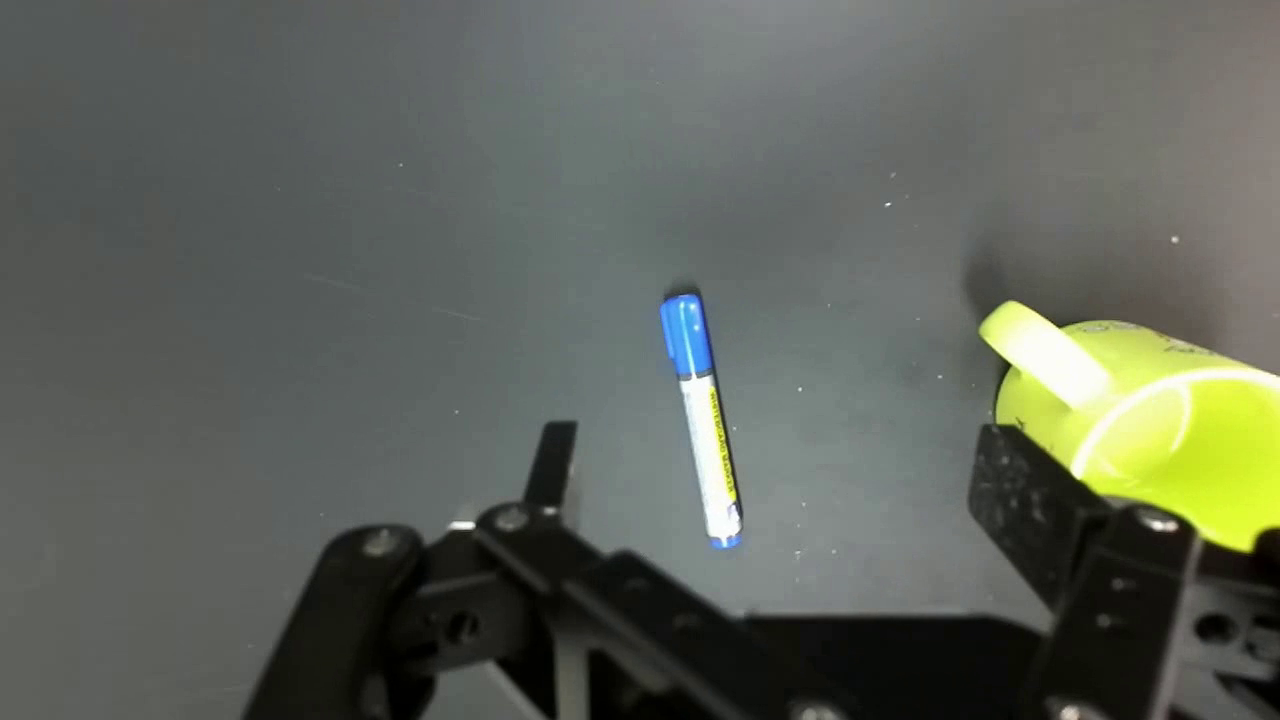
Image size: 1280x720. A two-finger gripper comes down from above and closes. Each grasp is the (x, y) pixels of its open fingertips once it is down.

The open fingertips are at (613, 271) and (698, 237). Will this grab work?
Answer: No

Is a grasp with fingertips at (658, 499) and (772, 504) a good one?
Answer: No

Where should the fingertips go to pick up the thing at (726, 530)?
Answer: [[670, 427], [747, 416]]

